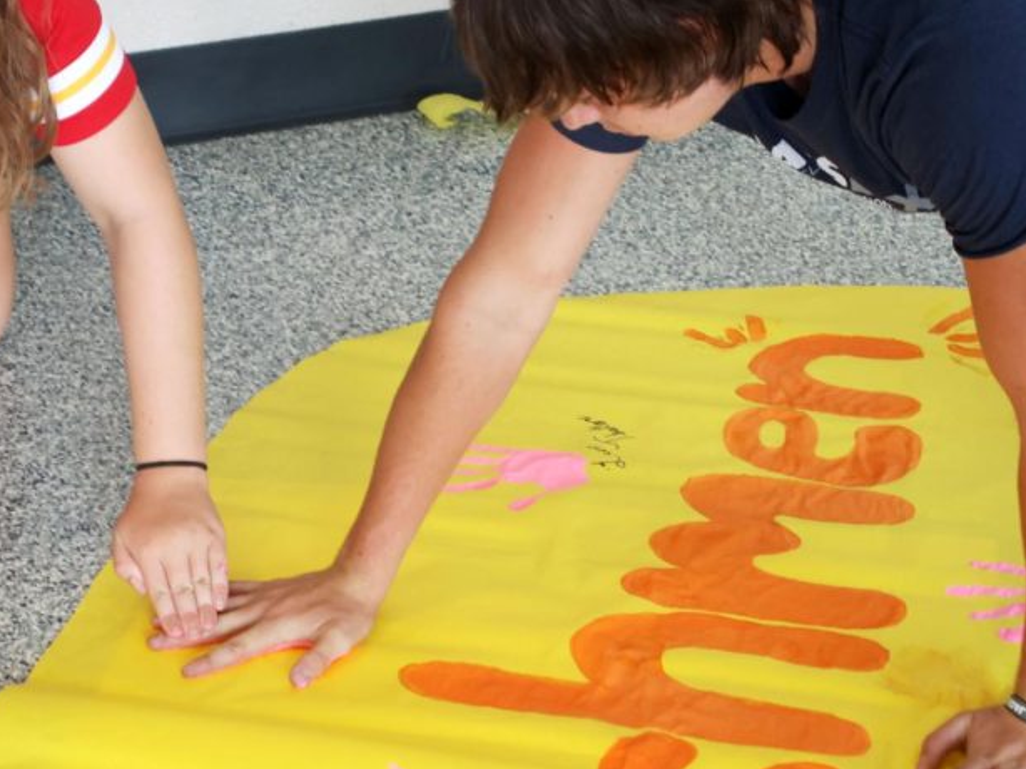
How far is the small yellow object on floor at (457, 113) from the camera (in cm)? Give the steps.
Edge pixels: (422, 118), (481, 101)
True size ≈ 7.1 cm
Size in the image = √((481 - 422)² + (118 - 101)²) = 61 px
Focal length ≈ 1800 px
Depth = focal length · true size / size in the image = 1800 · 7.1 / 61 = 209.5 cm
